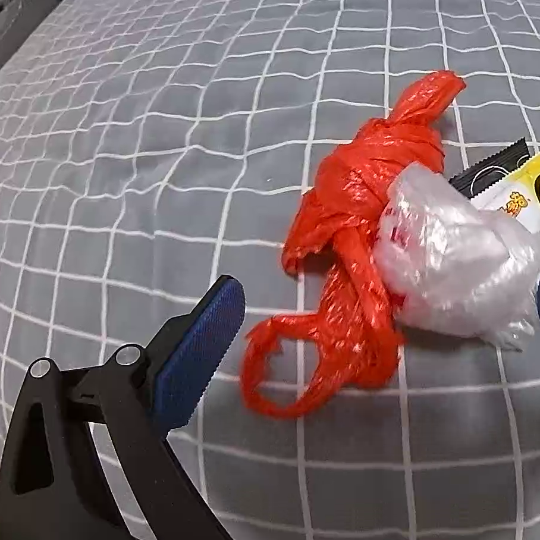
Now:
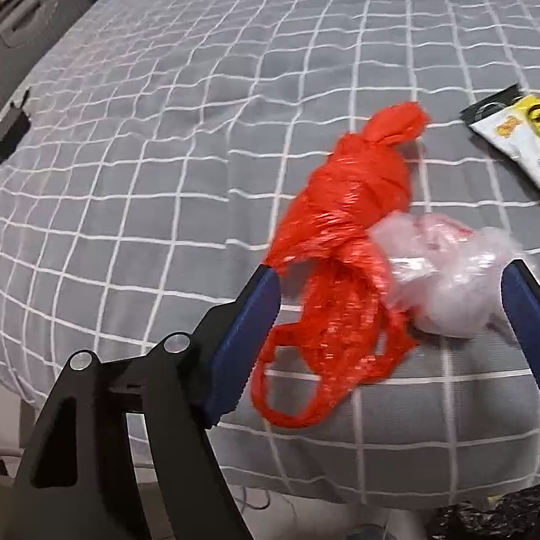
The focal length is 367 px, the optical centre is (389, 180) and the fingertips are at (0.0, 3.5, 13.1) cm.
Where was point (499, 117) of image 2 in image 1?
[500, 192]
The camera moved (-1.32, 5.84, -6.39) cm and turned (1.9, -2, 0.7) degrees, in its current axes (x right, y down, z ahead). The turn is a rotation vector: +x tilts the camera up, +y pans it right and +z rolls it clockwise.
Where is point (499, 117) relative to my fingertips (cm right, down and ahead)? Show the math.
Same point in image 1: (500, 192)
Lens distortion: small
Corrected for the turn = (500, 192) rotated by (-1.9, 2, -0.7) degrees = (515, 203)
Parallax in y = 203 - 117 = 86 px
Pixels from centre = 203 - 180 = 23 px
Depth = (focal length * move down - pixels from centre * move ahead) / parallax = (367 * 5.84 - 23 * (-6.39)) / 86 = (2143.28 - (-146.97)) / 86 = 2290.25 / 86 = 26.6 cm
Right of the camera ≈ 8.4 cm
Down from the camera ≈ -4.8 cm
Offset = (right, down, depth) - fingertips = (8.4, -4.8, 26.6) - (0.0, 3.5, 13.1) = (8.4, -8.3, 13.5) cm
Between the fingers? no
